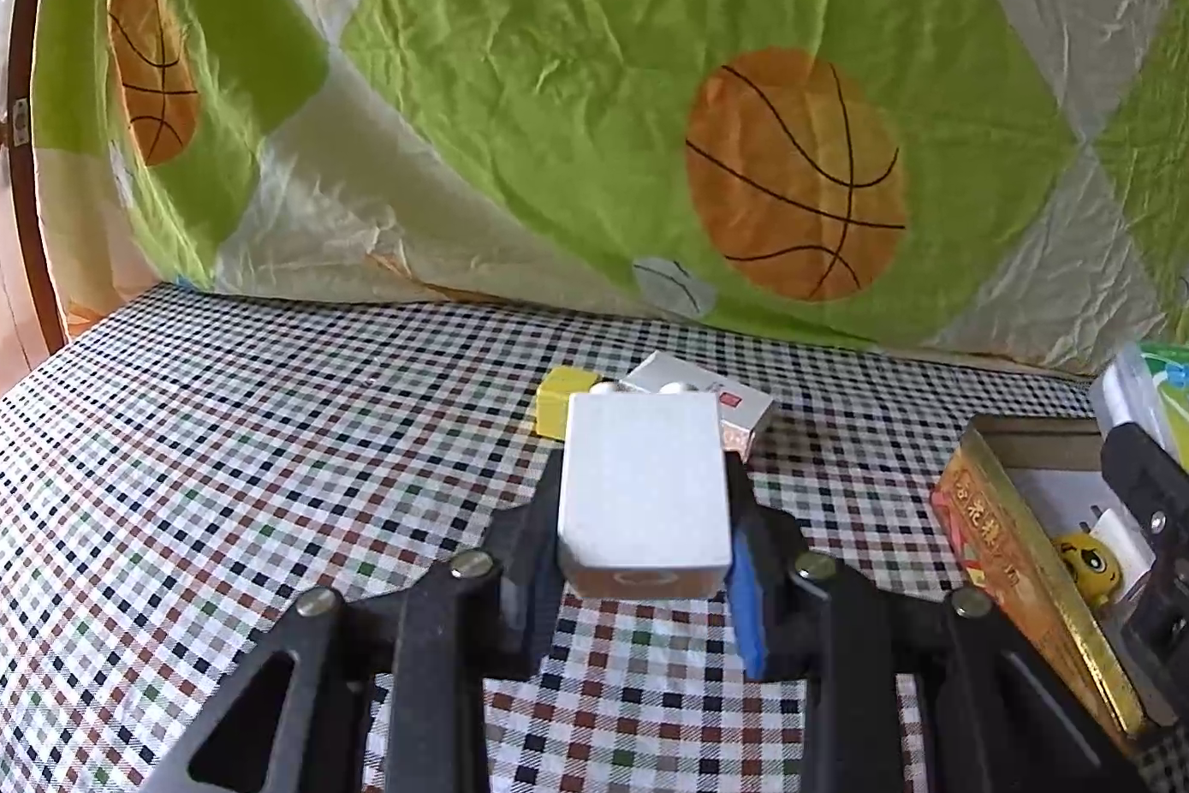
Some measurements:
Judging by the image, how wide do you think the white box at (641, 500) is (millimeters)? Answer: 31 millimeters
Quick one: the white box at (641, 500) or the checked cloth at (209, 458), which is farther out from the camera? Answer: The checked cloth
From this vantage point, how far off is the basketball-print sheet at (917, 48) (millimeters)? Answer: 261 millimeters
